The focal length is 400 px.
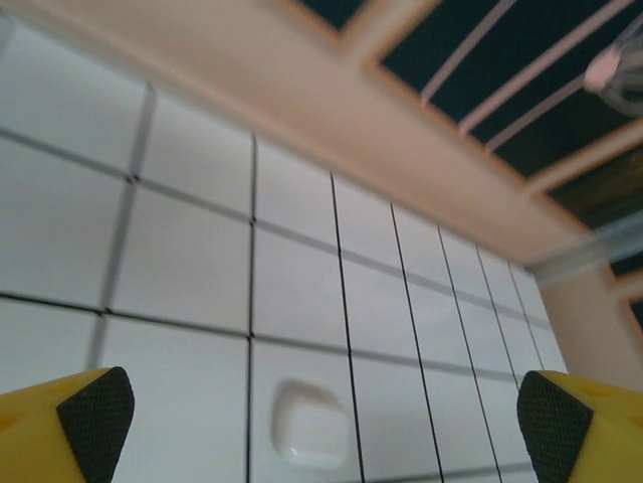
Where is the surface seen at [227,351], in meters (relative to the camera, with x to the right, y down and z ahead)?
(-0.063, 0.074, 0.274)

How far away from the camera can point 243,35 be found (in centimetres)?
34.2

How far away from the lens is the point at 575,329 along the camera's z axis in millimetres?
697

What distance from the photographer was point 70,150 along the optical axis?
263mm

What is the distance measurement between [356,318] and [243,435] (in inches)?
6.02

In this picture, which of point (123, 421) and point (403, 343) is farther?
point (403, 343)

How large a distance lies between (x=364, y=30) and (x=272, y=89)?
0.10 metres

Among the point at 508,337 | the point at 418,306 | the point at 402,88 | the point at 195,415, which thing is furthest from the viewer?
the point at 508,337

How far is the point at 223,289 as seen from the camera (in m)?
0.29

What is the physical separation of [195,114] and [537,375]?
1.119ft

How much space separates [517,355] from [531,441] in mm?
531

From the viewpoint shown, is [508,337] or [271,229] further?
[508,337]

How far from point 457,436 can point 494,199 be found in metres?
0.33

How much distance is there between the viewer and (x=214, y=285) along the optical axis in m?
0.29

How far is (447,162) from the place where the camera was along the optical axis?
498 millimetres

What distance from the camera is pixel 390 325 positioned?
1.310ft

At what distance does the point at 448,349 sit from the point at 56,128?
420mm

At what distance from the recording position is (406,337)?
1.339 feet

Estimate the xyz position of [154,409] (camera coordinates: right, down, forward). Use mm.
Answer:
(-96, 96, 229)

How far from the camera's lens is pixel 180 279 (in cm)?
27.5

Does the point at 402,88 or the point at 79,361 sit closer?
the point at 79,361

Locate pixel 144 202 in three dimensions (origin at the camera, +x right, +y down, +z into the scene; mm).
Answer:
(-125, -29, 282)

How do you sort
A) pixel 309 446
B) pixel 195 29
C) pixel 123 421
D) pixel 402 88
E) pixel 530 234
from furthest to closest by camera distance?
1. pixel 530 234
2. pixel 402 88
3. pixel 195 29
4. pixel 309 446
5. pixel 123 421
